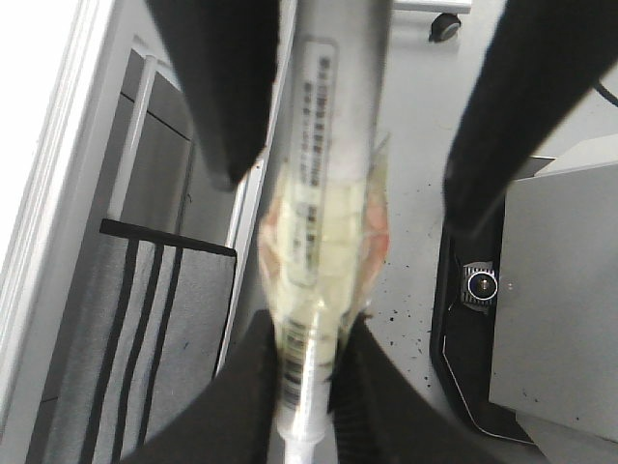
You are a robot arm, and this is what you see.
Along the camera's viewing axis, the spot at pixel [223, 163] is 81 mm out.
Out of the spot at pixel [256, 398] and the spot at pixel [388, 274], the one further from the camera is the spot at pixel [388, 274].
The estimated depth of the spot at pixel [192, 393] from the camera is 550 mm.
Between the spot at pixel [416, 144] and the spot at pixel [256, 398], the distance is 1023 mm.
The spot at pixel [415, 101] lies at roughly 1072 mm from the camera.
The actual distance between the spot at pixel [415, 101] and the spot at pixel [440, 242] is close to 322 mm.
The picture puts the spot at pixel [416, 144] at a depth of 1052 mm.
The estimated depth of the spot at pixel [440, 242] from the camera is 1002 mm.
